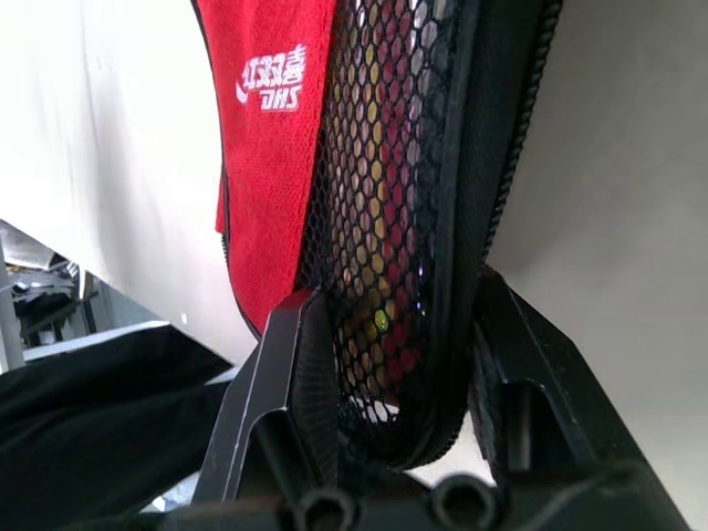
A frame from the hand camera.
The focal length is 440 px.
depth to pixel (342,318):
8.6 cm.
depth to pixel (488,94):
5.7 cm.
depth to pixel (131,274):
25.4 cm.
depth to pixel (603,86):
7.9 cm.
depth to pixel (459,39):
5.7 cm.
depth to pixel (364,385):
8.2 cm.
